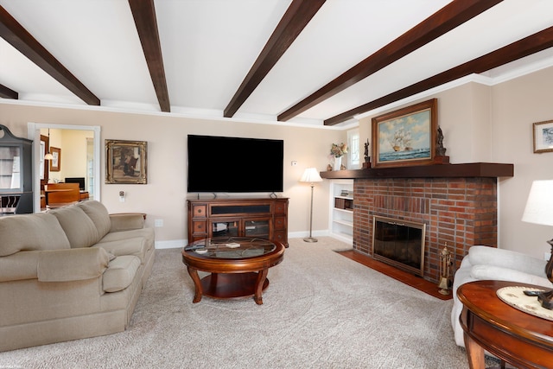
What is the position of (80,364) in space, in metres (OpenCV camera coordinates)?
(-1.20, 1.11, 1.63)

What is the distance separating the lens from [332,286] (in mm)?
2896

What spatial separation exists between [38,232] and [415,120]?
4023mm

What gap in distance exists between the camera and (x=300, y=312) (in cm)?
231

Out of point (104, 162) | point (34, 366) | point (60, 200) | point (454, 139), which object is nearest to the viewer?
point (34, 366)

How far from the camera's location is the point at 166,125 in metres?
4.37

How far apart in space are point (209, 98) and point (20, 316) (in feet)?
10.4

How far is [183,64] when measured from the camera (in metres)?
2.79

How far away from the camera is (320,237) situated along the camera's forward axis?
5305 mm

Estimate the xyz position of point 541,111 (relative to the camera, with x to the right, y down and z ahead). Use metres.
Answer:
(2.57, -0.71, 2.57)

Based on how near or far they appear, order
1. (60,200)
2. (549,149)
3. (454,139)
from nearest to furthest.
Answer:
(549,149), (454,139), (60,200)

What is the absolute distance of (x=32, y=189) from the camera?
377 cm

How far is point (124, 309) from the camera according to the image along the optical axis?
1981 mm

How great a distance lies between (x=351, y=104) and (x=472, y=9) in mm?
2582

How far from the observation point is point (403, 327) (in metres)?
2.08

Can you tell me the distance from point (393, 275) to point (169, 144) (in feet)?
12.6

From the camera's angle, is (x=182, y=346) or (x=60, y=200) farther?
(x=60, y=200)

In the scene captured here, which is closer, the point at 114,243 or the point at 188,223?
the point at 114,243

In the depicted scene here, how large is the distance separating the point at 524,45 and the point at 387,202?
7.25 feet

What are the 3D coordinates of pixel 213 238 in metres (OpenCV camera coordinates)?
(-0.75, 0.65, 3.17)

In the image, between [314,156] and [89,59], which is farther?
[314,156]

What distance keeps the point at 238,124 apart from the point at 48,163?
488 cm

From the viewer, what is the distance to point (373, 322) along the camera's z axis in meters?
2.16
